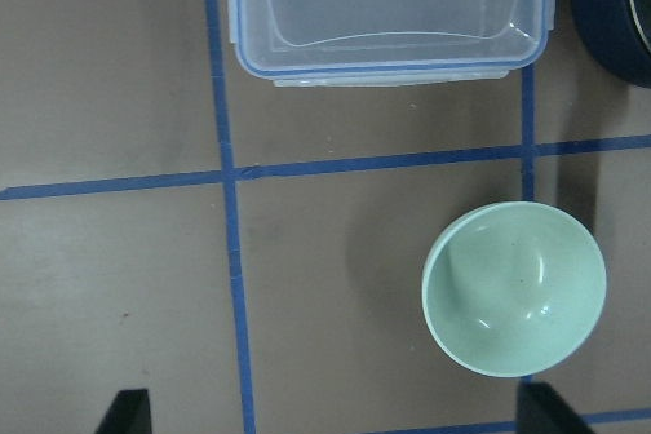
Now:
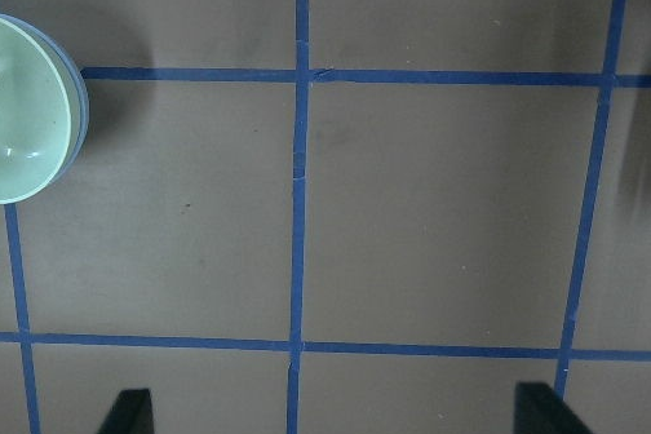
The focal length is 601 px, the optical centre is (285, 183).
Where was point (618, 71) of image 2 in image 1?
[536, 141]
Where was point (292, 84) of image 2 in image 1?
[219, 184]
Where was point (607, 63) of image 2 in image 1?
[525, 135]
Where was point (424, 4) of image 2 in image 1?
[340, 95]
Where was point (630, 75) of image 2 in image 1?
[549, 144]
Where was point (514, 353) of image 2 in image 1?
[476, 429]
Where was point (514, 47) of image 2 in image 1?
[433, 128]
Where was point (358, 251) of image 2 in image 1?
[305, 343]
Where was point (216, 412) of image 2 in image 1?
out of view
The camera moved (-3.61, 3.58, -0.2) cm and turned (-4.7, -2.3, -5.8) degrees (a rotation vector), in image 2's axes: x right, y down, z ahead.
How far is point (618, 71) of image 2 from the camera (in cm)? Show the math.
In image 1: (536, 141)
Lens distortion: small
Without the rotation = (536, 141) rotated by (4.7, 2.3, 5.8) degrees = (572, 118)
Disparity in y = 118 - 71 = 47 px
Pixels from centre = 118 - 183 = -65 px
Depth = (focal length * move down - pixels from centre * move ahead) / disparity = (601 * 3.58 - (-65) * (-0.2)) / 47 = (2151.58 - 13) / 47 = 2138.58 / 47 = 45.5 cm
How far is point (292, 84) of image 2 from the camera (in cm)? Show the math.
In image 1: (219, 184)
Lens distortion: small
Without the rotation = (219, 184) rotated by (4.7, 2.3, 5.8) degrees = (246, 129)
Disparity in x = 246 - 292 = -46 px
Pixels from centre = 246 - 285 = -39 px
Depth = (focal length * move right - pixels from centre * move ahead) / disparity = (601 * (-3.61) - (-39) * (-0.2)) / (-46) = (-2169.61 - 7.8) / (-46) = -2177.41 / (-46) = 47.3 cm
